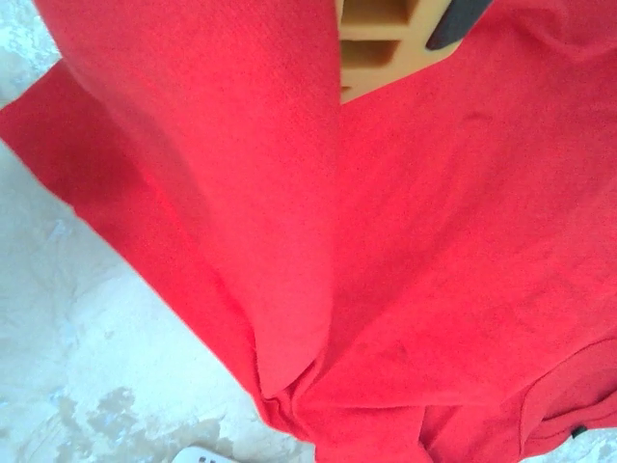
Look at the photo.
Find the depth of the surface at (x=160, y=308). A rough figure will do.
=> I'd say 304mm.
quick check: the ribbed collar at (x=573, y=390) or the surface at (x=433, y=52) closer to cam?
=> The surface at (x=433, y=52) is closer.
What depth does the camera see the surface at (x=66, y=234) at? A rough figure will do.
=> 278mm.
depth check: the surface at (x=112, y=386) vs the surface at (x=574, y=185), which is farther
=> I think the surface at (x=112, y=386).
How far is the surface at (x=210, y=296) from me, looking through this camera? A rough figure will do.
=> It's about 281mm away.
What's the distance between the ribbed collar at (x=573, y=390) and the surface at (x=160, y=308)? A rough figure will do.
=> They're about 381mm apart.
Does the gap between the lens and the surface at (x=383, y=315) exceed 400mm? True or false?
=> False
